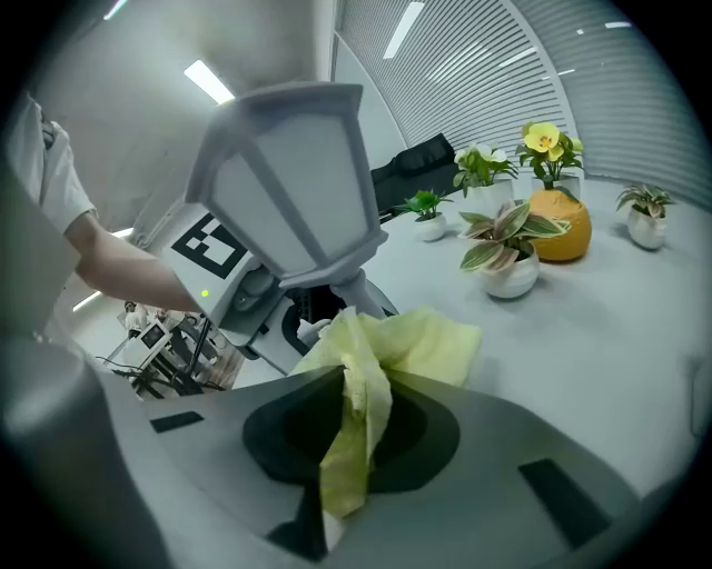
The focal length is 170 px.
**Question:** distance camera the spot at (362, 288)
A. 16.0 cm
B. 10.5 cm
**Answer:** B

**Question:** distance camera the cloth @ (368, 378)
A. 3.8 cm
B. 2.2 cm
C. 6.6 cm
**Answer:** C

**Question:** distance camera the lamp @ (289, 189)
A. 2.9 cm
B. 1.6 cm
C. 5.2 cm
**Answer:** C

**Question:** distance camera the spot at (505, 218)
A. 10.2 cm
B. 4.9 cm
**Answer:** A

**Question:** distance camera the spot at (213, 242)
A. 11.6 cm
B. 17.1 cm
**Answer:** A

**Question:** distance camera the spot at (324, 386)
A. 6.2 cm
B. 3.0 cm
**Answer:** A

